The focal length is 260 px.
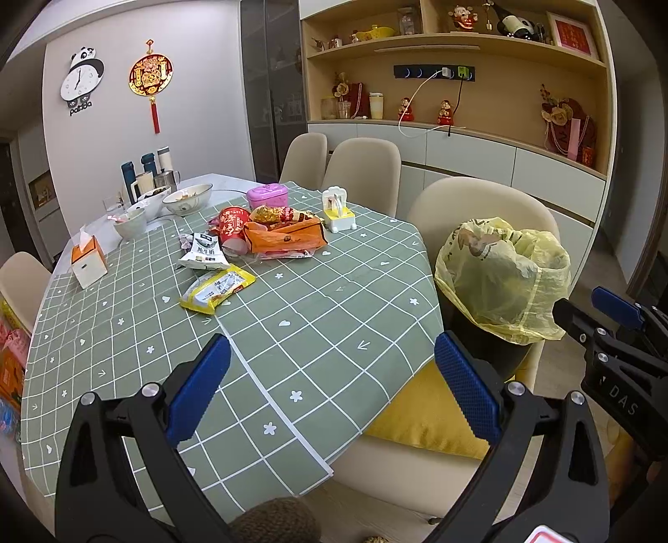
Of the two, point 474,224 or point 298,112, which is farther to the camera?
point 298,112

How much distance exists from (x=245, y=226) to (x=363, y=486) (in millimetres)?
562

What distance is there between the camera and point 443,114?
1070 mm

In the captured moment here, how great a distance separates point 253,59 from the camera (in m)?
1.512

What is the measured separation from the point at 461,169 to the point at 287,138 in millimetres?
1263

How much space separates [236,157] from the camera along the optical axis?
6.783 ft

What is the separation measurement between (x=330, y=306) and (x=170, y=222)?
0.594 metres

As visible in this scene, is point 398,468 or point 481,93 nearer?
point 398,468

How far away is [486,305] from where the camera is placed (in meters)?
0.352

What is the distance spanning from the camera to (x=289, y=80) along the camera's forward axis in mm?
1407

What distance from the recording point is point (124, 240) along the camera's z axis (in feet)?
1.959

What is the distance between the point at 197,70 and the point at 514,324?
2458 millimetres

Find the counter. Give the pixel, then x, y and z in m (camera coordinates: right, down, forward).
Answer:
[334,318], at (0.005, 0.067, 0.332)

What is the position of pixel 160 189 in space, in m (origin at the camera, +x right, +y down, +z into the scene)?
(-0.691, -0.311, 0.836)

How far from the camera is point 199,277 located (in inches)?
14.82

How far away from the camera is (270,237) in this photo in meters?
0.410

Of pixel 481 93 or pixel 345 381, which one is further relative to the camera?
pixel 481 93

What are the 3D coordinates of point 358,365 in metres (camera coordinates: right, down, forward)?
(0.031, 0.110, 0.270)
